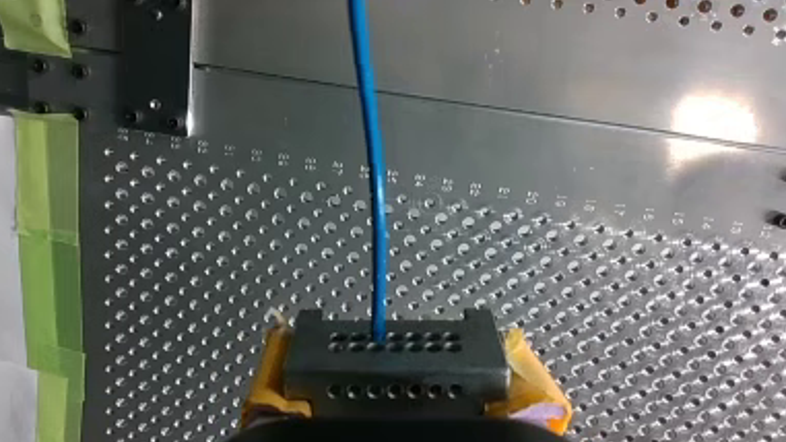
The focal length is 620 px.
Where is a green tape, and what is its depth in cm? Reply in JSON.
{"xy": [46, 133], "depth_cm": 46.3}
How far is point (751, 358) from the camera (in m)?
0.46
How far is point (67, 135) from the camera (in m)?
0.46
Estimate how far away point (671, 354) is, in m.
0.46
